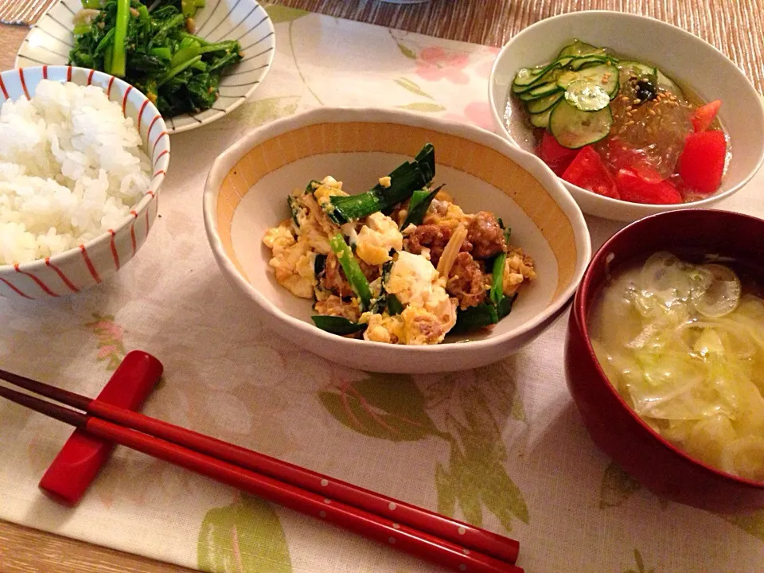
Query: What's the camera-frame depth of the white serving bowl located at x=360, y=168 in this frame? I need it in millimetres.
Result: 399mm.
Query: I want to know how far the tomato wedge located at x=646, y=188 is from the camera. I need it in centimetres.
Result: 41.4cm.
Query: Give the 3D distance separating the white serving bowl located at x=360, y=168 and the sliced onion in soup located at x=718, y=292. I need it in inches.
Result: 6.6in.
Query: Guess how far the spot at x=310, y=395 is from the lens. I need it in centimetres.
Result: 35.5cm.
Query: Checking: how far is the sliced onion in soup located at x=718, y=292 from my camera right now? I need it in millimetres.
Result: 340mm.
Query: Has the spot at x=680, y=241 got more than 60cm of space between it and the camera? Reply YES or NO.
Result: NO.
